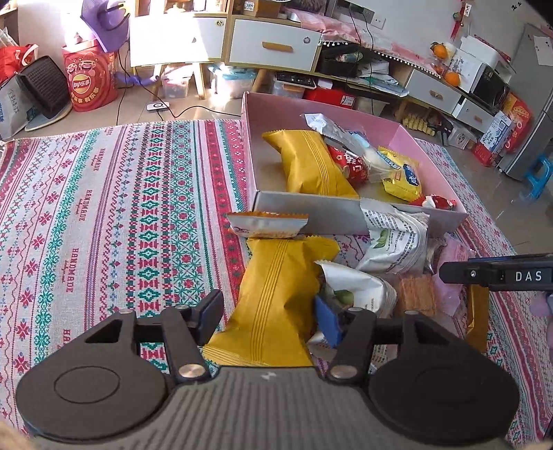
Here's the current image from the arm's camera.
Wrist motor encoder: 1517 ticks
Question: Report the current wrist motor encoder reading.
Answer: The wrist motor encoder reads 1517 ticks.

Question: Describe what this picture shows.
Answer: A black gripper is over a table with a striped patterned cloth, where shiny snack-like packets lie in and around an open box, with drawers and household clutter in the background.

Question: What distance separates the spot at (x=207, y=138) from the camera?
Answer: 0.297 m

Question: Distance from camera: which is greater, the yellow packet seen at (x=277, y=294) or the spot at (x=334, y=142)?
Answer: The spot at (x=334, y=142)

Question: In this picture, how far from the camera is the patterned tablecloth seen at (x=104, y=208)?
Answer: 0.206 m

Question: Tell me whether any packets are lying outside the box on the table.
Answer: Yes, several packets are lying outside the box.

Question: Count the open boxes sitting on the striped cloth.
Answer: There is one open box on the striped cloth.

